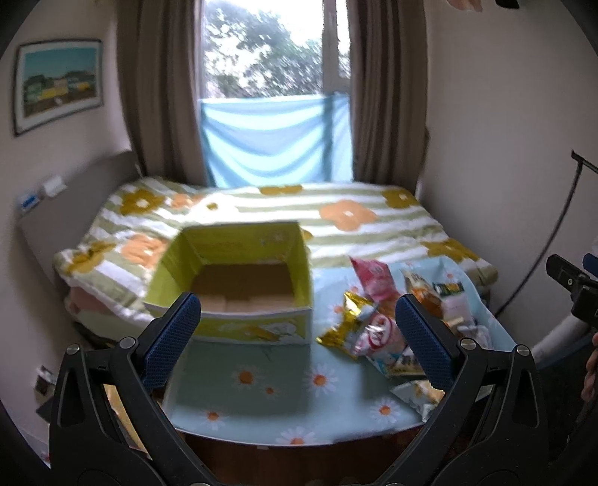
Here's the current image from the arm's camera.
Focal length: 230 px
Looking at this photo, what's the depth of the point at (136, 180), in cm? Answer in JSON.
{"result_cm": 150.2}
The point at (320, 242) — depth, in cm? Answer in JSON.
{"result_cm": 113.2}
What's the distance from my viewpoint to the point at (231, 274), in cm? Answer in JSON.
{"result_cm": 63.1}
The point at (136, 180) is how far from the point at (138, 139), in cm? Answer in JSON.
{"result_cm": 37.0}
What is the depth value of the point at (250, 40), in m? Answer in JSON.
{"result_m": 1.365}
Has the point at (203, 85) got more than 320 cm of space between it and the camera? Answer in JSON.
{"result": false}
